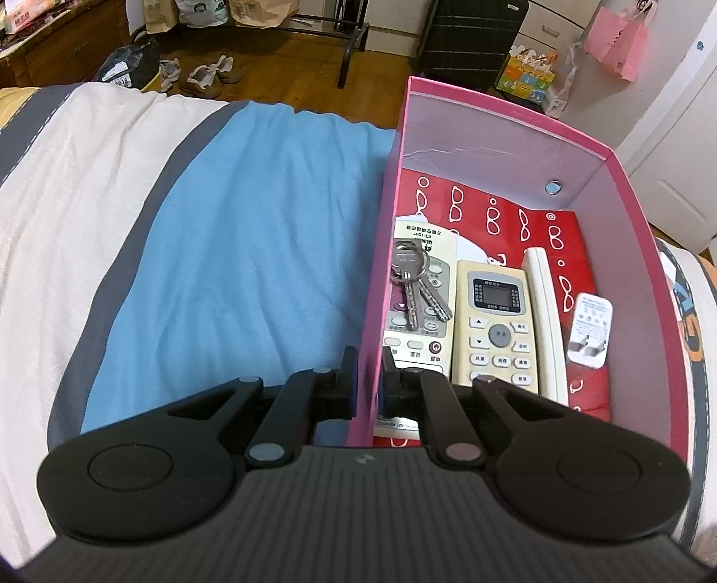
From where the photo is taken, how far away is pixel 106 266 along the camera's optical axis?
221 mm

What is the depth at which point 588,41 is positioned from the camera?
2.968 ft

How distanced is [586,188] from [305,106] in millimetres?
973

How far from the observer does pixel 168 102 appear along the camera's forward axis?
1.113ft

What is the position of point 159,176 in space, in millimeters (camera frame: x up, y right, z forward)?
(97, -196, 270)

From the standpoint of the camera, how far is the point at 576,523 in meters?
0.035

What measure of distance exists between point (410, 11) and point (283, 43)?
22.67 inches

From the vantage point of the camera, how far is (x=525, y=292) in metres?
0.212

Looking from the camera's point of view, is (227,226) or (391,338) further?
(227,226)

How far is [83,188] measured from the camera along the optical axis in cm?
24.7

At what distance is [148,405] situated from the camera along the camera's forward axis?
184mm

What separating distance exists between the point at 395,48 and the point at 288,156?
52.86 inches

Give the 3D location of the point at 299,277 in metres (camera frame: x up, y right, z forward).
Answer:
(0.000, -0.048, 0.249)

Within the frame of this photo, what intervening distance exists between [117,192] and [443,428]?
33.8cm

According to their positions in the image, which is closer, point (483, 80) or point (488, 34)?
point (488, 34)

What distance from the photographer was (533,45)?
1.132 meters

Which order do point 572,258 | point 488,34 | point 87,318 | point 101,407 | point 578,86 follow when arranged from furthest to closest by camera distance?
point 578,86, point 488,34, point 572,258, point 87,318, point 101,407

